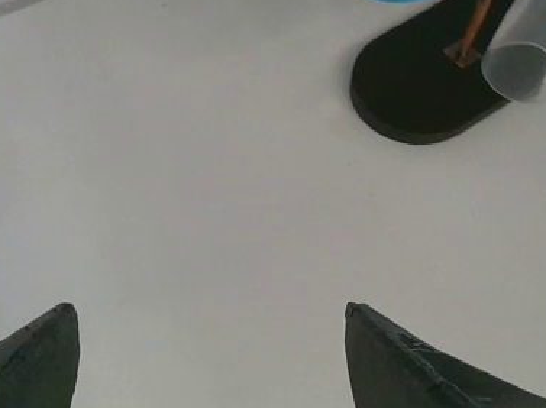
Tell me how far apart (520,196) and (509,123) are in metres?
0.07

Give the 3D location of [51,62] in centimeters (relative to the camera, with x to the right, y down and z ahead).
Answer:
(-22.4, -14.3, 56.1)

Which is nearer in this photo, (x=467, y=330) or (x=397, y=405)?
(x=397, y=405)

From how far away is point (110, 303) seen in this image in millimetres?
443

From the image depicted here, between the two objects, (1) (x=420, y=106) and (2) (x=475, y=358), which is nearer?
(2) (x=475, y=358)

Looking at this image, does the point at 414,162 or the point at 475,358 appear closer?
the point at 475,358

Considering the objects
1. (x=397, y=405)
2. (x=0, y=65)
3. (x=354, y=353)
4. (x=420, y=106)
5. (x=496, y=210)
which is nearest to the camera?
(x=397, y=405)

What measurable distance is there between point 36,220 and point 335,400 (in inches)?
11.48

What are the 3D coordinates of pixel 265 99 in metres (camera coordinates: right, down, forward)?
(-0.008, -0.098, 0.543)

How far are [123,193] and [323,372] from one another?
9.02 inches

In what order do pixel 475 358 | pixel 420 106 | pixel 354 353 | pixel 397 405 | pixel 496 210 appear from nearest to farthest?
pixel 397 405
pixel 354 353
pixel 475 358
pixel 496 210
pixel 420 106

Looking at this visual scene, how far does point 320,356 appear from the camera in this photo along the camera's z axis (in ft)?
1.40

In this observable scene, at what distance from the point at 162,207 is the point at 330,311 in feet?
0.55

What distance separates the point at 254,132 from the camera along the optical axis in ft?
1.72

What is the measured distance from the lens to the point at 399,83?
534 millimetres

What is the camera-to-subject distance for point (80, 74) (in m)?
0.55

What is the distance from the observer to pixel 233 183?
1.635 ft

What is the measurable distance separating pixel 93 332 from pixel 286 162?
0.22 meters

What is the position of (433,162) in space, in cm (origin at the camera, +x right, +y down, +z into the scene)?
(14.0, -3.5, 51.3)

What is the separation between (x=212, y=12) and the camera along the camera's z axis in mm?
595

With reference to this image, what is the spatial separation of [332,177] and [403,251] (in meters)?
0.09

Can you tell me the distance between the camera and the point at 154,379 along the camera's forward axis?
41.5 cm

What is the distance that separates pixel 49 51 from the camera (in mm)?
568
